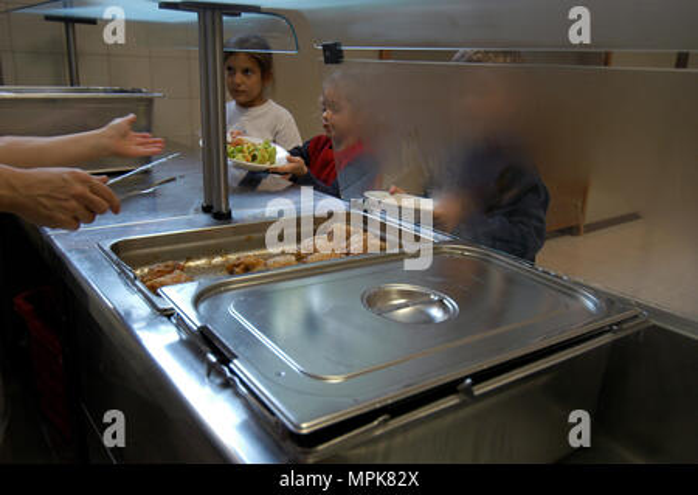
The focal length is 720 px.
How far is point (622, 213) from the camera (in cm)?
81.0
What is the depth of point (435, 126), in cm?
98.2
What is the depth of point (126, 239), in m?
1.079
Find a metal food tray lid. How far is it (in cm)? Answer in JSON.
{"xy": [380, 328], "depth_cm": 79.0}
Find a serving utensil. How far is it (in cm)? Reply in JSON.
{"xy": [140, 169], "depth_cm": 134.8}
